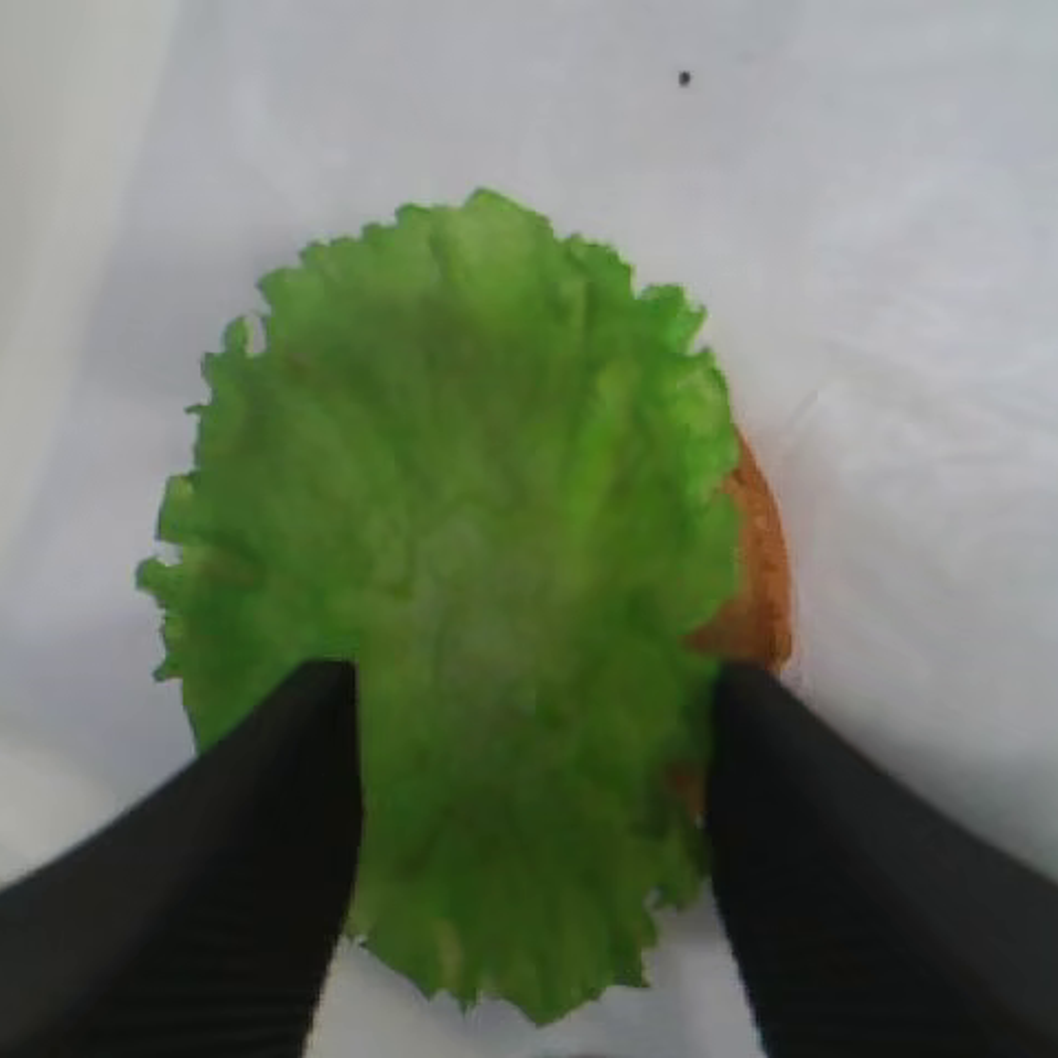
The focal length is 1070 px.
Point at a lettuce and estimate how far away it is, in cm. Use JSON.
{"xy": [457, 596], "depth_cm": 15.7}
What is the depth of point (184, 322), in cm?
20.2
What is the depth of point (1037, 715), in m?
0.15
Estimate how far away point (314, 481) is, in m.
0.17
